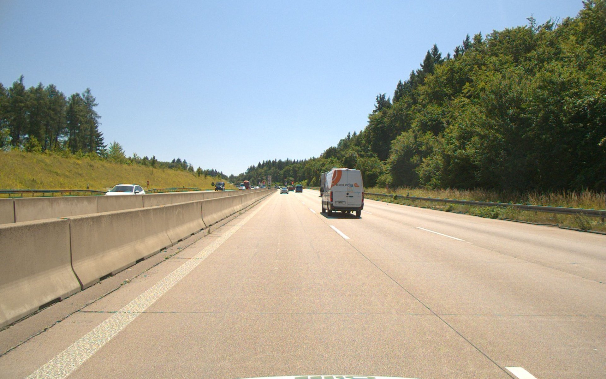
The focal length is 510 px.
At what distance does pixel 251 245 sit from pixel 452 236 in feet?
25.4

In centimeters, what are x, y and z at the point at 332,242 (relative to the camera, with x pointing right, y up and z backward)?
(73, -163, -1550)

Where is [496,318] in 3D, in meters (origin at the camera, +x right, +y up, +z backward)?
(2.39, -1.59, -6.44)

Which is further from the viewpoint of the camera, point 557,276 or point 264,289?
point 557,276

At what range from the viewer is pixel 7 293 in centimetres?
564

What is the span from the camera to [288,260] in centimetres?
1158

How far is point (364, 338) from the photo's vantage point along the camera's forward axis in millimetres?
5520

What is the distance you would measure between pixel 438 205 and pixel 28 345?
134 feet

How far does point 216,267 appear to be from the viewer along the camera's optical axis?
10443mm

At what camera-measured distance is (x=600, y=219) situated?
22915mm

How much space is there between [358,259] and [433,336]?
6197mm

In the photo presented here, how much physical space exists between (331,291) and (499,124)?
30.9 meters

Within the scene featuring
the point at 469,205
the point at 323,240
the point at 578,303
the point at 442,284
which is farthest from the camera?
the point at 469,205

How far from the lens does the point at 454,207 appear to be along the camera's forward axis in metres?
39.0

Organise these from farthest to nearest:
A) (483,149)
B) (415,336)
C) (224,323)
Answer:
(483,149), (224,323), (415,336)

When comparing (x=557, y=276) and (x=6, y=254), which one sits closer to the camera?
(x=6, y=254)

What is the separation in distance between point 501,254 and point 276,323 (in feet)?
29.9

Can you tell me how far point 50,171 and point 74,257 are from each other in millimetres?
66958

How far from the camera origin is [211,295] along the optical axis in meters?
7.68

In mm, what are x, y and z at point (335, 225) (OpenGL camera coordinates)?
(1224, -1668, -22881)

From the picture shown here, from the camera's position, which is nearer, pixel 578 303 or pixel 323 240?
pixel 578 303

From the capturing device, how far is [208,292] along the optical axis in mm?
7858

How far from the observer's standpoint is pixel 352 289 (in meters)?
8.21
